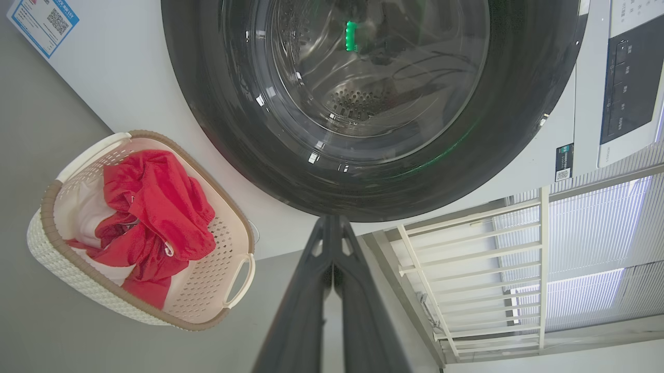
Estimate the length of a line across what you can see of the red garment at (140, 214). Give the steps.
Actual size ≈ 17.7 cm
Endpoints: (104, 182), (192, 260)
Size in pixels = √((192 - 104)² + (260 - 182)²) = 118 px
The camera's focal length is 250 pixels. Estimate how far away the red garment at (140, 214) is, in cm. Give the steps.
Distance from the camera = focal length × actual size / size in pixels = 250 × 17.7 / 118 = 37.5 cm
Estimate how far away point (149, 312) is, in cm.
29.4
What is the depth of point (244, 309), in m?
0.593
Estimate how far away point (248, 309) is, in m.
0.604
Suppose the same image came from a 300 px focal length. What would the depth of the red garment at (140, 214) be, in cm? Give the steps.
Distance from the camera = focal length × actual size / size in pixels = 300 × 17.7 / 118 = 45.0 cm
